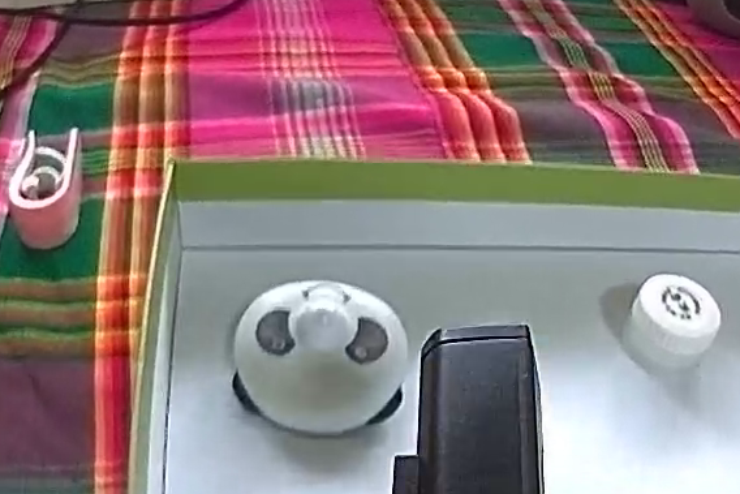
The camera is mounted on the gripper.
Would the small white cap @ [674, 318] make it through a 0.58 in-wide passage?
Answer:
No
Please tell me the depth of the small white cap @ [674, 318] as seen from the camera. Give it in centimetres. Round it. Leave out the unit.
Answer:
23
